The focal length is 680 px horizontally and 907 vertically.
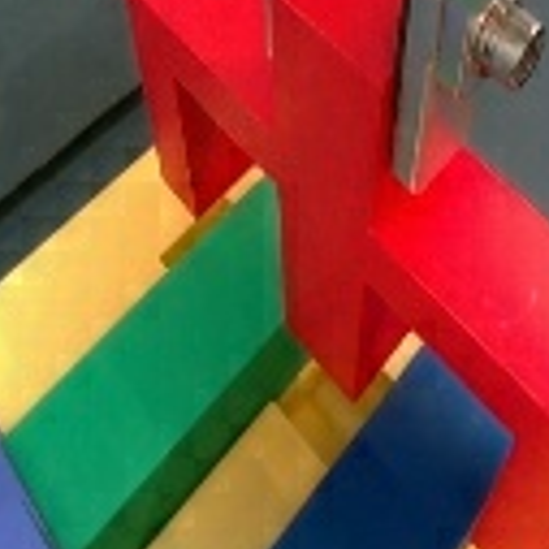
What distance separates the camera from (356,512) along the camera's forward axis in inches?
7.37

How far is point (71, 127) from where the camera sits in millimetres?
350

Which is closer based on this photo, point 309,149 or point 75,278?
point 309,149

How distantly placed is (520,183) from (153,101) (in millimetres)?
204

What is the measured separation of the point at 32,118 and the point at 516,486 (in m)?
0.274

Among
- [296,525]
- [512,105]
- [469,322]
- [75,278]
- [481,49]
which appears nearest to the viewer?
[481,49]

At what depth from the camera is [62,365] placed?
0.243 meters

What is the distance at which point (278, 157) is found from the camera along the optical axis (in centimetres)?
16.2

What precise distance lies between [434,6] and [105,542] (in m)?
0.146

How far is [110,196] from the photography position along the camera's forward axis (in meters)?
0.274

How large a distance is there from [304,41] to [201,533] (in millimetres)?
129

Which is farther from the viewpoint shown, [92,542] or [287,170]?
[92,542]

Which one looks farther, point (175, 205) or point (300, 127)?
point (175, 205)

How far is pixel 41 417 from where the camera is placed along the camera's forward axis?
0.672ft

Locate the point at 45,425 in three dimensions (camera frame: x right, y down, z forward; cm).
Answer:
(-6.6, 3.3, 20.4)

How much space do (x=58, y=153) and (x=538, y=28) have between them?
0.300 meters

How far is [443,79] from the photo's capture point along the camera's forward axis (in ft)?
0.370

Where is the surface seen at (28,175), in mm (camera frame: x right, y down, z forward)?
(-126, -39, 354)

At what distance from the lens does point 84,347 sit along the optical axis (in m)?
0.246

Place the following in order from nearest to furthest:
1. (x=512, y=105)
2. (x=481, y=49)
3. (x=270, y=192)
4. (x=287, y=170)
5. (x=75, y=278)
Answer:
(x=481, y=49) → (x=287, y=170) → (x=270, y=192) → (x=75, y=278) → (x=512, y=105)

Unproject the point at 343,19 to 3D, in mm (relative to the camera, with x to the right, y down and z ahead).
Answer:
(13, -37, 128)

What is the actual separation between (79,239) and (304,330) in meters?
0.108

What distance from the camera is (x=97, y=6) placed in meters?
0.352
